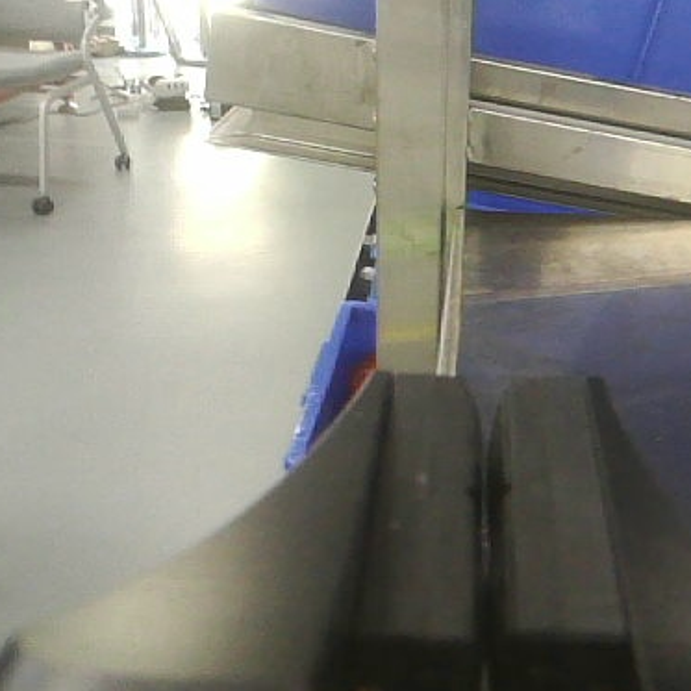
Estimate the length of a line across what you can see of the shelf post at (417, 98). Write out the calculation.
Actual size ≈ 6.0 cm
Endpoints: (376, 98), (469, 98)
Apparent size = 469 − 376 = 93 px
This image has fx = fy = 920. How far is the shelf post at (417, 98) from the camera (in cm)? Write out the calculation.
Distance = focal length × actual size / apparent size = 920 × 6.0 / 93 = 59.4 cm
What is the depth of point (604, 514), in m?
0.086
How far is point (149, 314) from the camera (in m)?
1.733
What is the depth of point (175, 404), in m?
1.455
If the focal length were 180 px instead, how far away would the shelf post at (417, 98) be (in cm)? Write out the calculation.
Distance = focal length × actual size / apparent size = 180 × 6.0 / 93 = 11.6 cm
